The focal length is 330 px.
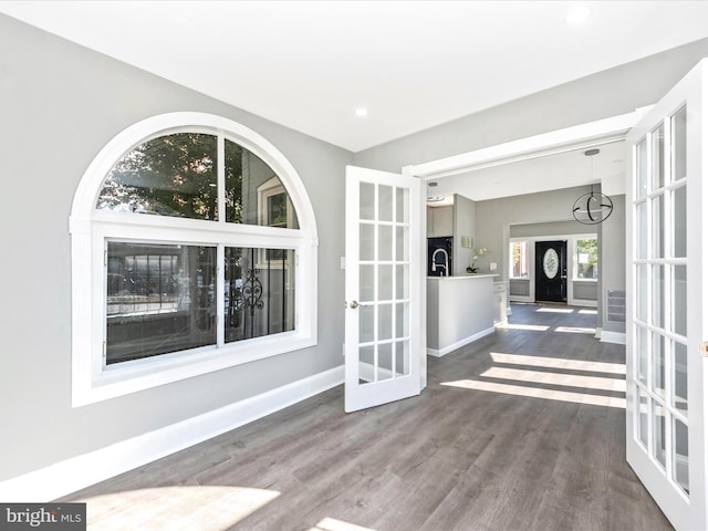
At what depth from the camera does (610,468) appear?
2.07 meters

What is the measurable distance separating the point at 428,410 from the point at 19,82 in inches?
139

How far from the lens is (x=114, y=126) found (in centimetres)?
208

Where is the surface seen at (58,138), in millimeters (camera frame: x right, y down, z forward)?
(-1684, -721, 1872)

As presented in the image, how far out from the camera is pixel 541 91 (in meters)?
2.45

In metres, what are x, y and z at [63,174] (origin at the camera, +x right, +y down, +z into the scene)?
(-1.67, -0.53, 1.89)

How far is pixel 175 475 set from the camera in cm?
203

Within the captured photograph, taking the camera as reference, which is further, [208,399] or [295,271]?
[295,271]

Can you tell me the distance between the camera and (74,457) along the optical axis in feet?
6.28

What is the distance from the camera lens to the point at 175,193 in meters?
2.40

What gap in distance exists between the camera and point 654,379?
182cm

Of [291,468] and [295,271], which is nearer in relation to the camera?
[291,468]

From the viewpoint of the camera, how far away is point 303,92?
248cm

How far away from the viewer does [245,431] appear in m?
2.56

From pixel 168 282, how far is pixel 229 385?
937mm

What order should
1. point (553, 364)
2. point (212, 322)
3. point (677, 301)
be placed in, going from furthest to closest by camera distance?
point (553, 364) > point (212, 322) > point (677, 301)

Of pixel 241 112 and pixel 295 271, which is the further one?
pixel 295 271

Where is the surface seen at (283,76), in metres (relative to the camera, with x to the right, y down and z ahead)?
(-0.49, -1.31, 2.28)

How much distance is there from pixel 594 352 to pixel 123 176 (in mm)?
5980

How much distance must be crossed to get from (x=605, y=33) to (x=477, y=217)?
660cm

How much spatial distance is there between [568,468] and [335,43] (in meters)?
2.98

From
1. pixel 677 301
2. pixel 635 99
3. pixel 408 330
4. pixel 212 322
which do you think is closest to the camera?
pixel 677 301

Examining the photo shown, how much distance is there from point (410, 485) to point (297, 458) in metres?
0.76
